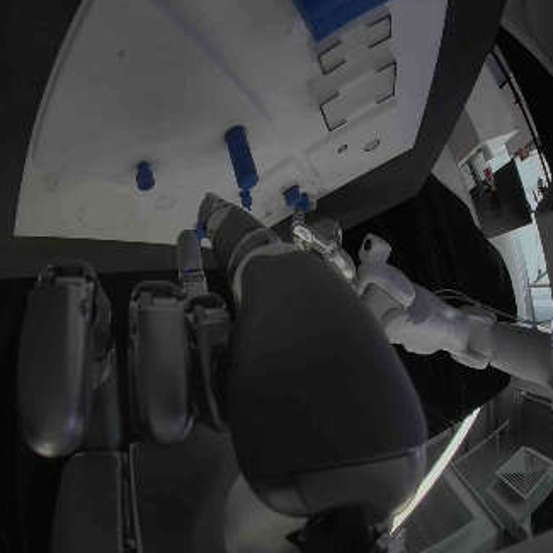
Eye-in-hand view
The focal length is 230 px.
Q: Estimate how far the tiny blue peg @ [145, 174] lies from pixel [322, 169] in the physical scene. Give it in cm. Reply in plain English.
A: The actual distance between pixel [322, 169] and the tiny blue peg @ [145, 174] is close to 22.1 centimeters.
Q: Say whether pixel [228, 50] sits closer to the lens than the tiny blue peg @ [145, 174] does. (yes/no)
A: yes
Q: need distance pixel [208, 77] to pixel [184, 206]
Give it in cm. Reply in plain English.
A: A straight line from pixel [208, 77] to pixel [184, 206] would be 15.2 centimeters long.
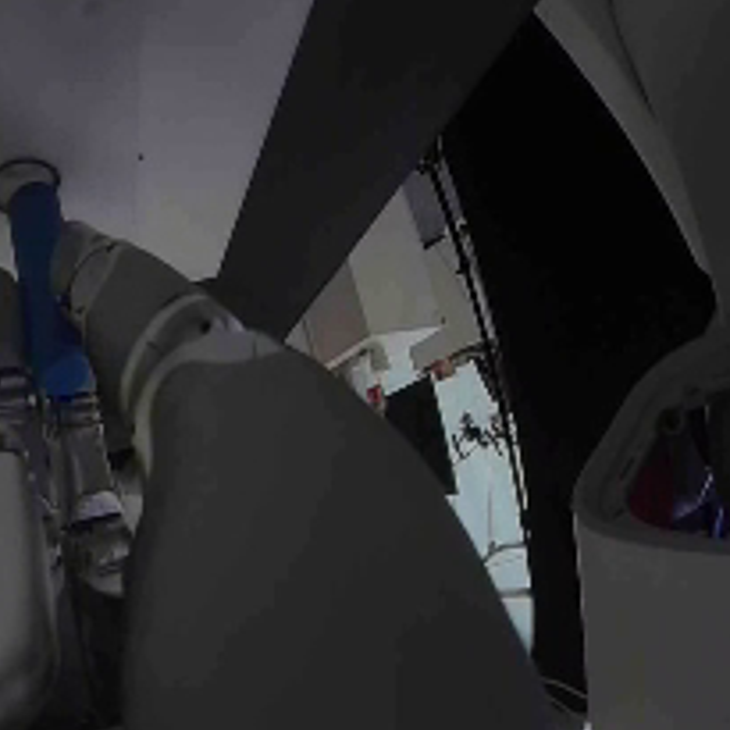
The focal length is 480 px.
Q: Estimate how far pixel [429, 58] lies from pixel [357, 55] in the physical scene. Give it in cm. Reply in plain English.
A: The actual distance between pixel [357, 55] and pixel [429, 58] is close to 3.3 centimeters.
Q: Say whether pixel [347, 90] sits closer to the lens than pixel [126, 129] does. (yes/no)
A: no
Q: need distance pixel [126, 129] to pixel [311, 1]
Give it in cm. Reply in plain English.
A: A straight line from pixel [126, 129] to pixel [311, 1] would be 5.9 centimeters long.
